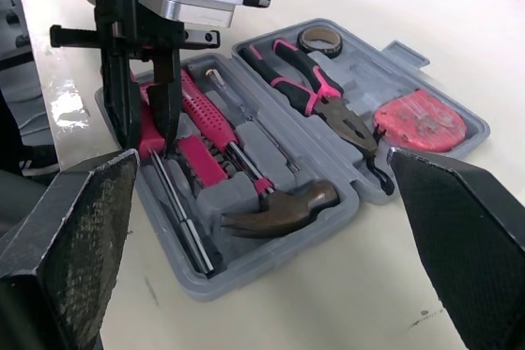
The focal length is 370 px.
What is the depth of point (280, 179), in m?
0.24
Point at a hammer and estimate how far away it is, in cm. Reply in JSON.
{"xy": [279, 210], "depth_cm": 22.2}
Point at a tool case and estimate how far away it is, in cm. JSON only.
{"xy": [402, 56], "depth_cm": 32.2}
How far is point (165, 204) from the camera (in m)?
0.23
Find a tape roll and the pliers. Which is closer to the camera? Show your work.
Tape roll: at (319, 40), depth ≈ 35.7 cm
Pliers: at (313, 92), depth ≈ 29.0 cm
Compare the depths: 29.0 < 35.7
Closer to the camera: pliers
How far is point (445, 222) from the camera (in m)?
0.08
